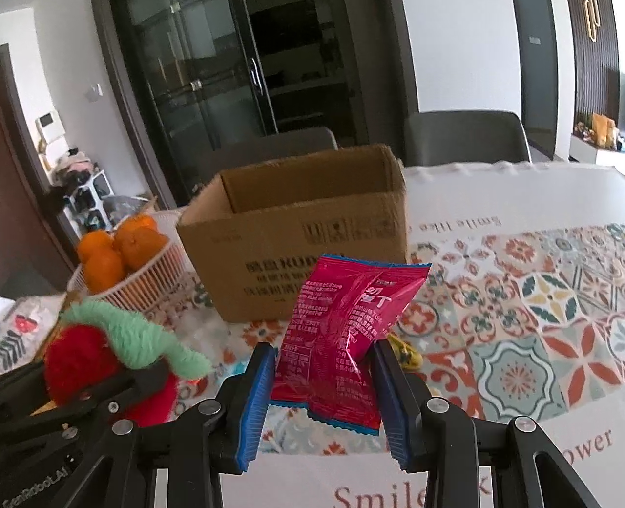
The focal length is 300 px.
**Question:** ok so the surface at 495,250 and the surface at 556,425, which one is further away from the camera in this shot
**Answer:** surface at 495,250

**Question:** Looking at this photo, is the surface at 538,115 or the surface at 313,482 farther from where the picture was taken?
**Answer:** surface at 538,115

**Question:** What distance separates the surface at 500,74 from the camera? Use m.
**Answer:** 1.092

**Question:** Estimate how far from the lens the surface at 407,481 is. Use m.
**Answer:** 0.184

